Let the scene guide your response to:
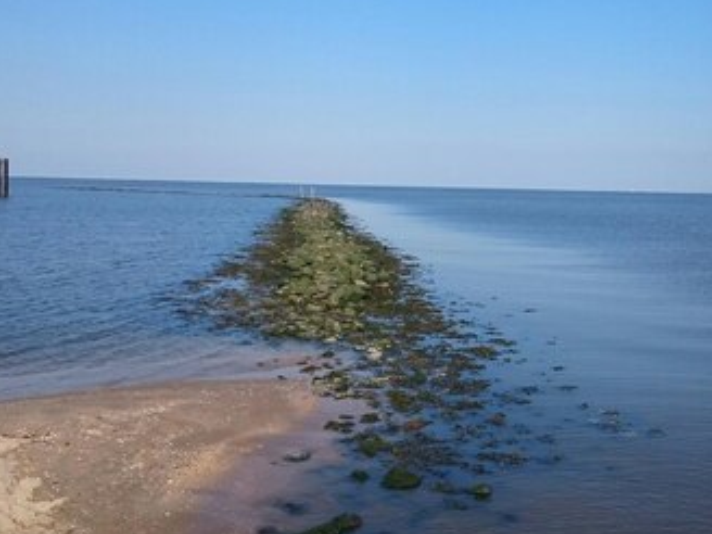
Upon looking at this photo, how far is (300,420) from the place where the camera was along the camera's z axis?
43.1 ft

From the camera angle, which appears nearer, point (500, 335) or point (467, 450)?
point (467, 450)

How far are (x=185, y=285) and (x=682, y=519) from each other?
23.1 meters

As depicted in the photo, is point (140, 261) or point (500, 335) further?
point (140, 261)

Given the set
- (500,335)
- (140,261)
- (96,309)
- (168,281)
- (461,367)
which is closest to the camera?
(461,367)

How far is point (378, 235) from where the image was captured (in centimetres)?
6174

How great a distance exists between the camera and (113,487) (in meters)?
10.2

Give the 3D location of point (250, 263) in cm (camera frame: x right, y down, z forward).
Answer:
(-430, -14, 3818)

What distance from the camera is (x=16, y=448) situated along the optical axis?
11366 mm

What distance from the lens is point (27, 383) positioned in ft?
51.4

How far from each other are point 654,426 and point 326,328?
1019 cm

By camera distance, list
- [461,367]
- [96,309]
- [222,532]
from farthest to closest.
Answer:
1. [96,309]
2. [461,367]
3. [222,532]

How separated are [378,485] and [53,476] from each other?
3581 millimetres

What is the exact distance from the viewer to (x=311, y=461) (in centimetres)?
1129

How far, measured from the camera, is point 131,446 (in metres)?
11.7

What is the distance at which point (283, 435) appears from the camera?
12.4 m

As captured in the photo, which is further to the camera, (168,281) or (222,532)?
(168,281)

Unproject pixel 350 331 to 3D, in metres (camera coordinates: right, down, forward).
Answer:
(-0.10, 1.50, 21.27)

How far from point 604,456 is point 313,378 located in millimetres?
6164

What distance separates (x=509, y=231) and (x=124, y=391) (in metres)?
58.3

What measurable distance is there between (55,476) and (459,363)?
338 inches

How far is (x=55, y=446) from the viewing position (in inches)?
455

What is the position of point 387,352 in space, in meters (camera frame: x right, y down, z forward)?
(0.67, 1.75, 18.48)
